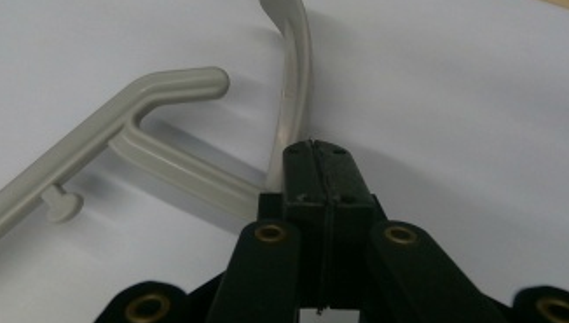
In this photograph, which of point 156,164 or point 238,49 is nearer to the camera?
point 156,164

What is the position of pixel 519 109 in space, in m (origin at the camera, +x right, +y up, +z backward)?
(0.081, 0.018, -0.132)

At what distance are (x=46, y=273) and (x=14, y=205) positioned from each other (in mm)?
25

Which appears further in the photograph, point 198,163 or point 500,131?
point 500,131

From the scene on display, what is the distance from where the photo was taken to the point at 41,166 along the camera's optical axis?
0.123 metres

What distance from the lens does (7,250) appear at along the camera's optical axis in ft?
0.390

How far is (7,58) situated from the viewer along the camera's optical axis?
14.0 centimetres

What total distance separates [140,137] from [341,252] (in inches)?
2.64

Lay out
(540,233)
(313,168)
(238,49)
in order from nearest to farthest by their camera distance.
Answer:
(313,168)
(540,233)
(238,49)

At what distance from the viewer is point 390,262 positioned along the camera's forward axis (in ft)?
0.208

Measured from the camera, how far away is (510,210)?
0.400 feet

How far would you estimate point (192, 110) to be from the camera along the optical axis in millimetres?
133

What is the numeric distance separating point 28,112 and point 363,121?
0.119 metres

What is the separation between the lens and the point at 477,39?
141 mm

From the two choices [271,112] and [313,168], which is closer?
[313,168]

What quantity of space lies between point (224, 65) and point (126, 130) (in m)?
0.043

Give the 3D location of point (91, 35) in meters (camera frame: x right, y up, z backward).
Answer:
(-0.075, 0.049, -0.143)

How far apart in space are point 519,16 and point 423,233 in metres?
0.119

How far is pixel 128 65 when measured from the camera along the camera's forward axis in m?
0.138

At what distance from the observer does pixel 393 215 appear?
4.80 inches

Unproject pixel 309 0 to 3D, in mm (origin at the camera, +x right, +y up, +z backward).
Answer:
(10, 63, -147)

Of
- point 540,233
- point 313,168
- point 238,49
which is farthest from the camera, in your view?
point 238,49

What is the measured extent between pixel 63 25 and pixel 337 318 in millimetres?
145
